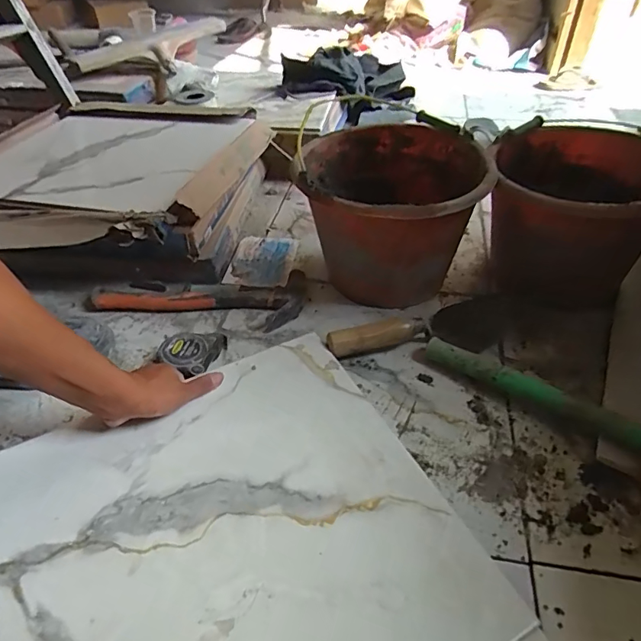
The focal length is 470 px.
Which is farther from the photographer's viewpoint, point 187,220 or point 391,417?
point 187,220

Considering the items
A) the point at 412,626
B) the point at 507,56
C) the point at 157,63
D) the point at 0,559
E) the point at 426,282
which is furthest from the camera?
the point at 507,56

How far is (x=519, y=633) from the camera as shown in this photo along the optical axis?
15.32 inches

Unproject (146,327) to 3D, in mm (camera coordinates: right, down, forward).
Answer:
(-264, 11, 716)

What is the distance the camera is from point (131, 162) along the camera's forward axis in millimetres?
806

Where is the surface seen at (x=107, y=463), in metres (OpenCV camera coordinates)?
(-0.227, 0.152, 0.504)

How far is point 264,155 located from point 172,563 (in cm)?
90.6

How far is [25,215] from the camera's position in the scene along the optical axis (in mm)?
716

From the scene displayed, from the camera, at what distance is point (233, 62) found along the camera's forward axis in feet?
7.143

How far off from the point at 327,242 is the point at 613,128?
521 mm

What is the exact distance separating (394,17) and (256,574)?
2284mm

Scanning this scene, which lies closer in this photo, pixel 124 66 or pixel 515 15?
pixel 124 66

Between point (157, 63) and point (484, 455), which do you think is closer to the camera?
point (484, 455)

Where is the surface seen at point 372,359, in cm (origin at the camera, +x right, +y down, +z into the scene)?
(7.1, 5.4, 64.9)

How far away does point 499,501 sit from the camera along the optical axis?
19.43 inches

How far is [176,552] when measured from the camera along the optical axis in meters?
0.434

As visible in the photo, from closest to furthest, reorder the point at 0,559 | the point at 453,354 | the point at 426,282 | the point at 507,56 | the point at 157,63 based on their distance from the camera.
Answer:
the point at 0,559 < the point at 453,354 < the point at 426,282 < the point at 157,63 < the point at 507,56

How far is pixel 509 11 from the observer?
1.814 meters

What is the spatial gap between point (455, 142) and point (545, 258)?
0.230 meters

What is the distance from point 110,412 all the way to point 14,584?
16.4 cm

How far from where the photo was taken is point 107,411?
0.490 metres

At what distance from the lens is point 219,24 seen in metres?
1.362

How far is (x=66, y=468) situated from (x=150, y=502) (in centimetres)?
10.7
